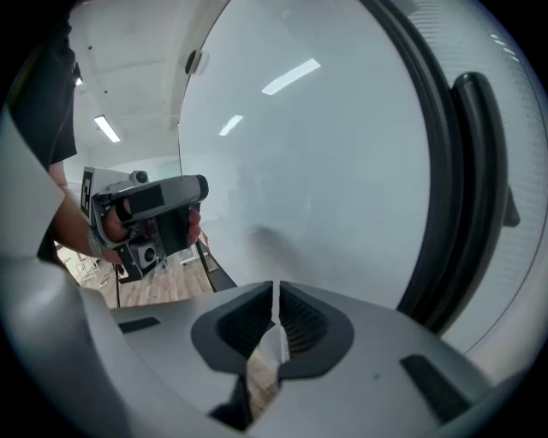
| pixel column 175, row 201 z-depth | 4.0 inches |
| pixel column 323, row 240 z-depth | 4.6 inches |
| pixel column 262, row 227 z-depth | 7.4 inches |
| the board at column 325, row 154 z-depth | 3.6 inches |
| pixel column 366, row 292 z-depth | 3.6 inches |
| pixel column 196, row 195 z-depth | 4.4 inches |
